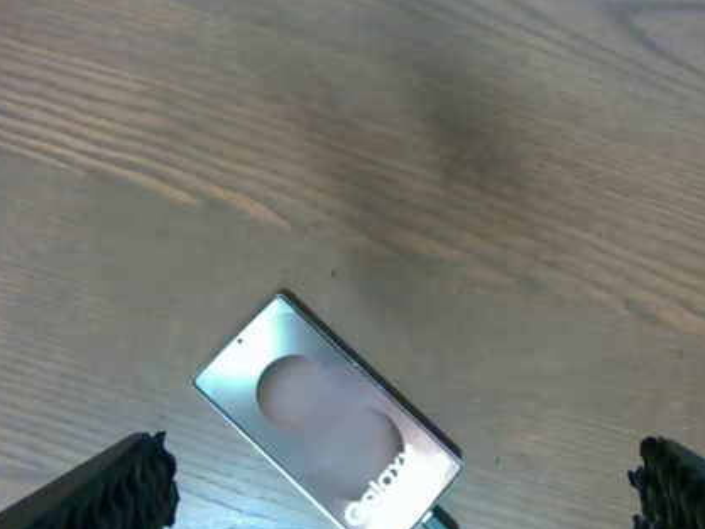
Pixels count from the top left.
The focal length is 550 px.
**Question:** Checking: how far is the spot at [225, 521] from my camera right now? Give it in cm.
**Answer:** 33.7 centimeters.

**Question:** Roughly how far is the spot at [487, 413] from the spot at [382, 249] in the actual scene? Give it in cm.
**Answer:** 13.1 centimeters.

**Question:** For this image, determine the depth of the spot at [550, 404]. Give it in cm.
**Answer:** 35.7 centimeters.

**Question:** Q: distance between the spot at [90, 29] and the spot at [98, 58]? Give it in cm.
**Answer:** 2.3 centimeters.

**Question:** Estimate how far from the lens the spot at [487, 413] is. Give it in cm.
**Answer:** 35.5 centimeters.

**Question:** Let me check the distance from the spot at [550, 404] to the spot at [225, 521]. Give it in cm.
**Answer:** 21.8 centimeters.

